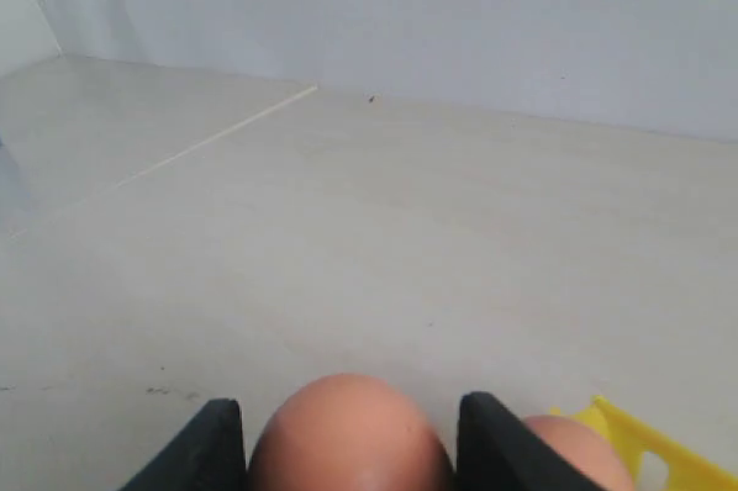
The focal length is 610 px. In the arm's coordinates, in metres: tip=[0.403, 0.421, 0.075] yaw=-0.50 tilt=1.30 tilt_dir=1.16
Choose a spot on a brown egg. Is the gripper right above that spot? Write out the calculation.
Brown egg: at (354, 479)
Going straight down, the gripper lands at: (349, 441)
Offset right in the image ≈ 0.004 m
Offset up in the image ≈ -0.015 m
Image right, in the arm's axes = (cos(yaw), sin(yaw)) = (cos(-0.50), sin(-0.50)) = (0.878, -0.479)
Image up, in the arm's axes = (-sin(yaw), cos(yaw)) = (0.479, 0.878)
Move = offset right × image right + offset up × image up = 0.004 × (0.878, -0.479) + (-0.015) × (0.479, 0.878) = (-0.004, -0.015) m
Goal = tip + move = (0.403, 0.421) + (-0.004, -0.015) = (0.399, 0.406) m
Length of the move = √((-0.004)² + (-0.015)²) = 0.016 m
Lined up (within 0.02 m)? 0.016 < 0.02, so yes
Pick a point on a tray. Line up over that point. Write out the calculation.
Tray: at (678, 484)
Going straight down, the gripper lands at: (349, 441)
Offset right in the image ≈ 0.077 m
Offset up in the image ≈ 0.028 m, ignoring height (the point only appears below the landing spot because of the viewpoint)
Image right, in the arm's axes = (cos(yaw), sin(yaw)) = (cos(-0.50), sin(-0.50)) = (0.878, -0.479)
Image up, in the arm's axes = (-sin(yaw), cos(yaw)) = (0.479, 0.878)
Move = offset right × image right + offset up × image up = 0.077 × (0.878, -0.479) + 0.028 × (0.479, 0.878) = (0.081, -0.012) m
Goal = tip + move = (0.403, 0.421) + (0.081, -0.012) = (0.484, 0.409) m
Length of the move = √(0.081² + (-0.012)²) = 0.082 m
Lined up to begin with (within 0.02 m)? 0.082 ≥ 0.02, so no
